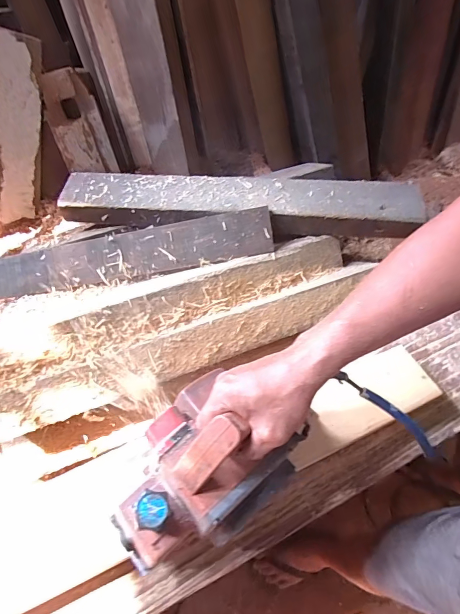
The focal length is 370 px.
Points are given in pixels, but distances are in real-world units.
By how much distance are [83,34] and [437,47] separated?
1.091 metres

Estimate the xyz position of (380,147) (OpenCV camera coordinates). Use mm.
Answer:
(516, -548, 1360)

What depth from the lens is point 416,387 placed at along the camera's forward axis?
1.833ft

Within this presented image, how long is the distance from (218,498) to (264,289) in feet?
1.471

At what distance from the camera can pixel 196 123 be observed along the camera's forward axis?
113.2 centimetres

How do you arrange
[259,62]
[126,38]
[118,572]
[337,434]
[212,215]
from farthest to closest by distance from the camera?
[259,62] → [126,38] → [212,215] → [337,434] → [118,572]

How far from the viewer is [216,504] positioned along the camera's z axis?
1.212ft

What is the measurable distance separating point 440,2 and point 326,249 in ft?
3.280

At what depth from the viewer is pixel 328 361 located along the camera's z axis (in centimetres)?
35.4

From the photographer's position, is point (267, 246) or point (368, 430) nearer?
point (368, 430)

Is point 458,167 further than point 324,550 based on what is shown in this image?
Yes

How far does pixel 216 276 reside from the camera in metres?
0.710

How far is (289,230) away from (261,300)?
0.169 metres

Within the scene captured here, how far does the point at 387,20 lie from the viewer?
3.947 feet

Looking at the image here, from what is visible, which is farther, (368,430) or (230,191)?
(230,191)

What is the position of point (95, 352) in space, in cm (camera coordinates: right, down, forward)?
(-23.2, 7.9, 62.4)

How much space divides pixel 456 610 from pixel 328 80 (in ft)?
4.161

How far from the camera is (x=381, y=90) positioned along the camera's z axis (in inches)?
51.46

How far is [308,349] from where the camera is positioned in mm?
361

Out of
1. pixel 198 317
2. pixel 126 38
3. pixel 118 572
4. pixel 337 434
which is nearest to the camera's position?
pixel 118 572

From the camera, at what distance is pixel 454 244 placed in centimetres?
35.5

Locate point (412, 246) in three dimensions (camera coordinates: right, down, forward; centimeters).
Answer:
(17.6, -5.7, 37.9)

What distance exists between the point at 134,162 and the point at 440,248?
3.072 ft
